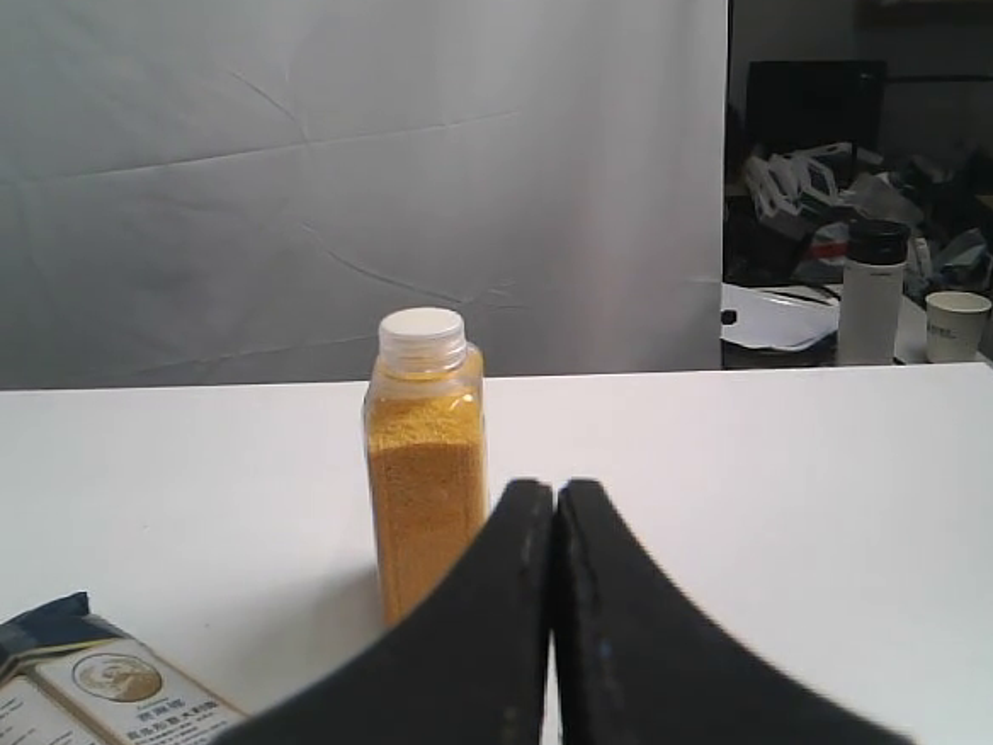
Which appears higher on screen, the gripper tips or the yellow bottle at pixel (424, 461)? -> The yellow bottle at pixel (424, 461).
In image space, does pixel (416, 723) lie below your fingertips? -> Yes.
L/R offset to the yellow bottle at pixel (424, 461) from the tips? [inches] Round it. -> Left: 2 inches.
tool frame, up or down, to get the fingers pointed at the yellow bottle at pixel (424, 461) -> Down.
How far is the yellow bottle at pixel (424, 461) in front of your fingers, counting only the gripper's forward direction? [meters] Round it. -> Approx. 0.23 meters.
